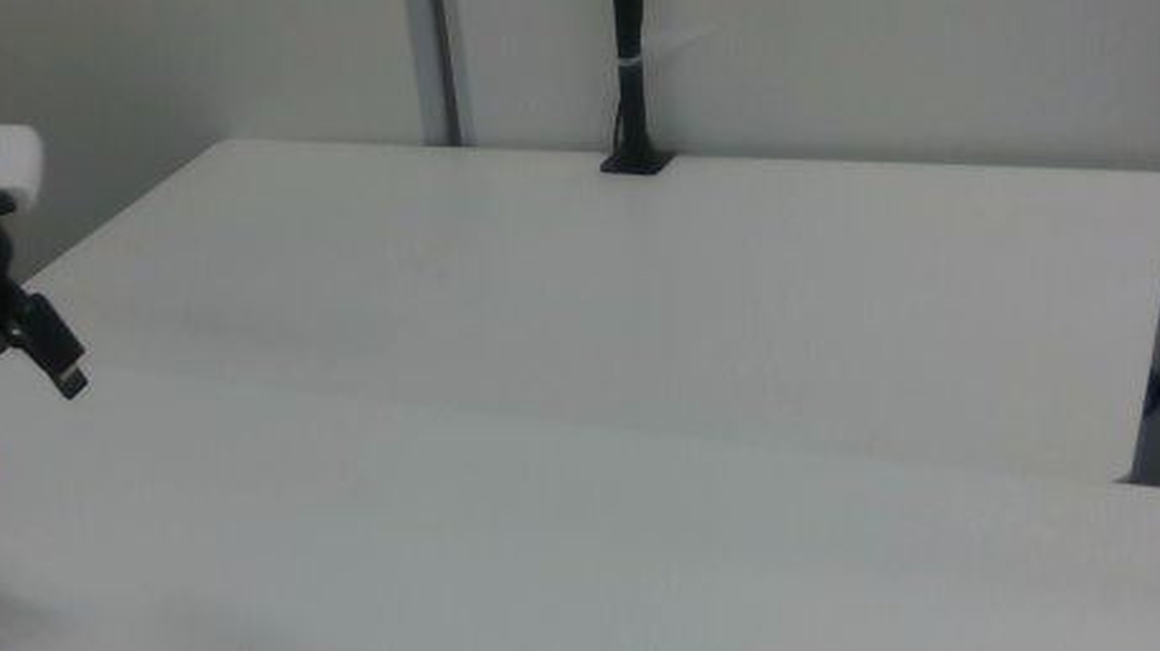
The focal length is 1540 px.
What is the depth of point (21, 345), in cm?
111.0
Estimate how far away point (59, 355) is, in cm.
110.4
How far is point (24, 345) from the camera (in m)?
1.110
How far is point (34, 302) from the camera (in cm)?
107.2
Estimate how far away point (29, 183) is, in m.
1.012
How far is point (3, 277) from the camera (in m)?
1.079
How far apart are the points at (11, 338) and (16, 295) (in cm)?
3.4
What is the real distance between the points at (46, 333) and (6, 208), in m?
0.102
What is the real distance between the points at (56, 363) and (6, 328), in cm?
4.7
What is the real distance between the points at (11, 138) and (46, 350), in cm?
15.0
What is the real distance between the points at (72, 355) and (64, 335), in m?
0.018
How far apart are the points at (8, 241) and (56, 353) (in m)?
0.085
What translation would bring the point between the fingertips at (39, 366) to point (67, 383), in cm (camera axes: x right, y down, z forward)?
3.2, 1.7, -4.8
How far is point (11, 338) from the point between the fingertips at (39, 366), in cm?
7.9
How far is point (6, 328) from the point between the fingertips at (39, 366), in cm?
8.2
